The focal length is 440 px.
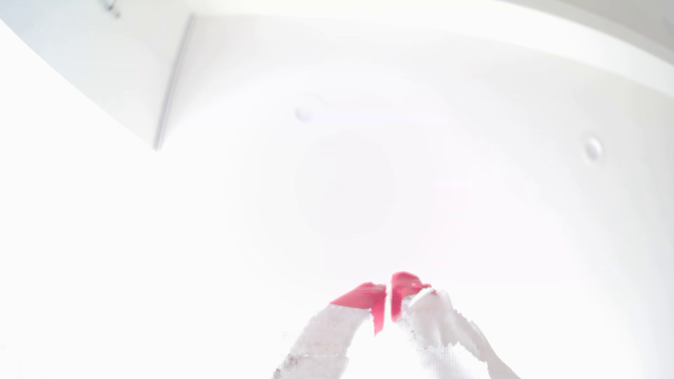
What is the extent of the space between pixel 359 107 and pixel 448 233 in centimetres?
11.9

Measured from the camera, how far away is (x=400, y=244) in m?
0.322

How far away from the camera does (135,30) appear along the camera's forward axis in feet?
0.819

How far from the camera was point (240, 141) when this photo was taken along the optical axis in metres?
0.328

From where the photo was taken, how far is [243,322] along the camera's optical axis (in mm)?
307

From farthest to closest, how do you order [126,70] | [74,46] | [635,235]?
[635,235] → [126,70] → [74,46]

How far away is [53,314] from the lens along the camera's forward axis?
29.6cm

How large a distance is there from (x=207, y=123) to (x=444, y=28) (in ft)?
0.724

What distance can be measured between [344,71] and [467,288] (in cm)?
19.9

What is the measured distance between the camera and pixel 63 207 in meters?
0.307

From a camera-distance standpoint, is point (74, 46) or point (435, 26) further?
point (435, 26)

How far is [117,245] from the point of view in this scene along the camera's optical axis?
310 mm

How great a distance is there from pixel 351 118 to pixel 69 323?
1.046ft

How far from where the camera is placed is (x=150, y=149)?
0.311 metres

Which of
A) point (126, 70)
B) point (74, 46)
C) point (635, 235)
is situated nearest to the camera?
point (74, 46)

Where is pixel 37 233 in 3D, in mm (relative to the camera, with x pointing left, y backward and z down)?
(304, -301, 34)

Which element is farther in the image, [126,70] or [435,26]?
[435,26]

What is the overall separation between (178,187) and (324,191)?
4.59 inches

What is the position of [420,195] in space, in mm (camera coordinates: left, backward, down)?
(-51, -328, -2)

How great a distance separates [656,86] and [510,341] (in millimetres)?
337

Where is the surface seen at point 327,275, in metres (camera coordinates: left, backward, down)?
(0.019, -0.316, 0.057)

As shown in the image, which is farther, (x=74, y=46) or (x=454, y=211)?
(x=454, y=211)

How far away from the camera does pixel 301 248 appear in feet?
1.044
